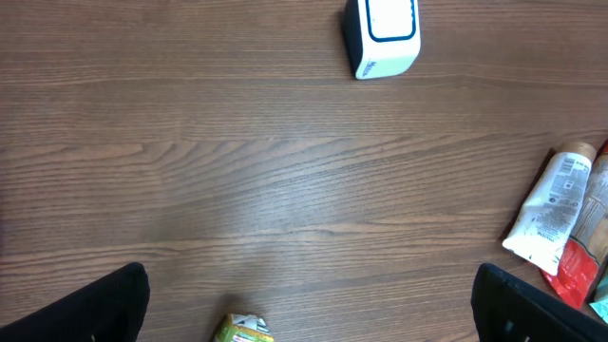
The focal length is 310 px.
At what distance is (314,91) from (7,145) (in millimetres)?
380

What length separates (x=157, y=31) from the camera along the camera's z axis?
0.416 m

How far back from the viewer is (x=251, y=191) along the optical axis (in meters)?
0.400

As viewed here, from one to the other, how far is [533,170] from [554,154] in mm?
54

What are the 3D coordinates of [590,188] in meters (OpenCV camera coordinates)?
(0.449, 0.027, 0.482)

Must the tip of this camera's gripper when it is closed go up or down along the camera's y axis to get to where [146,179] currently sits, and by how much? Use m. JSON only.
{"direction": "up", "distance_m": 0.025}

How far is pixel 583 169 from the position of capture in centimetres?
46.0

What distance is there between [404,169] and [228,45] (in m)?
0.308

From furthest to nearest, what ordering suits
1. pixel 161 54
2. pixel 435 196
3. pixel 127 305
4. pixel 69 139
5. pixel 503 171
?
pixel 503 171 > pixel 435 196 > pixel 161 54 > pixel 69 139 > pixel 127 305

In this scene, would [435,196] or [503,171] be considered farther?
[503,171]

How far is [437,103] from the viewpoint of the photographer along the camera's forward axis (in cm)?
48.4

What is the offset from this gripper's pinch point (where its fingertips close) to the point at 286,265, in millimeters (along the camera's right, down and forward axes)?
(-24, 85, 296)

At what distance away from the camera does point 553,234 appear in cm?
43.5

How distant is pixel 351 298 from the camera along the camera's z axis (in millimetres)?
400

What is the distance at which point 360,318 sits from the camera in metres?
0.397

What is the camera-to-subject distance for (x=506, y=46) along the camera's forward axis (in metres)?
0.536

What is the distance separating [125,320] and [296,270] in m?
0.321

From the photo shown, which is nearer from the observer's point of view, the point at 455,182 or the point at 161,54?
the point at 161,54

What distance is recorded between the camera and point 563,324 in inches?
2.38

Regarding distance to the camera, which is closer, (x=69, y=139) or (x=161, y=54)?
(x=69, y=139)

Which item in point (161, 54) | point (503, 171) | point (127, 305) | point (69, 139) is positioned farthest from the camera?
point (503, 171)

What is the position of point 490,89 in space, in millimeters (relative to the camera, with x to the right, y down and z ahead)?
(307, -136, 510)

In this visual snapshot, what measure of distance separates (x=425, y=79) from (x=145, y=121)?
0.413 m

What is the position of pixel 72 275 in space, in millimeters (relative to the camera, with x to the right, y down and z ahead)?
(-263, 116, 343)

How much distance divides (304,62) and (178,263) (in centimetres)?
32.0

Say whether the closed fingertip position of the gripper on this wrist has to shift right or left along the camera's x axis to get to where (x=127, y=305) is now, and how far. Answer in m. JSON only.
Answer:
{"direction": "left", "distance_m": 0.049}

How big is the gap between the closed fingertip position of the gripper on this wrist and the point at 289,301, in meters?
0.317
